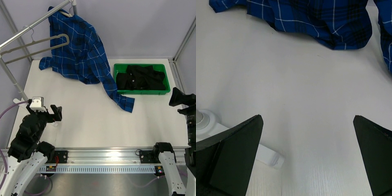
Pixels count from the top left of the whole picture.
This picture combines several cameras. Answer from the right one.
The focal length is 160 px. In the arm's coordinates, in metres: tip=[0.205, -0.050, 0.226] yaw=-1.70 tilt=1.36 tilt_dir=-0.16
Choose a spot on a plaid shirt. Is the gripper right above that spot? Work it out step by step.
Plaid shirt: pixel (334, 20)
Where the gripper would land: (294, 156)
Gap right in the picture ≈ 0.086 m
Gap up in the picture ≈ 0.351 m
Picture right, in the arm's axes = (cos(yaw), sin(yaw)) = (cos(-1.70), sin(-1.70)) = (-0.129, -0.992)
Picture up, in the arm's axes = (-sin(yaw), cos(yaw)) = (0.992, -0.129)
Move = gap right × picture right + gap up × picture up = 0.086 × (-0.129, -0.992) + 0.351 × (0.992, -0.129) = (0.337, -0.131) m
Target = tip + move = (0.205, -0.050) + (0.337, -0.131) = (0.542, -0.181) m
Distance to move = √(0.337² + (-0.131)²) = 0.362 m
Lined up (within 0.02 m)? 0.362 ≥ 0.02, so no
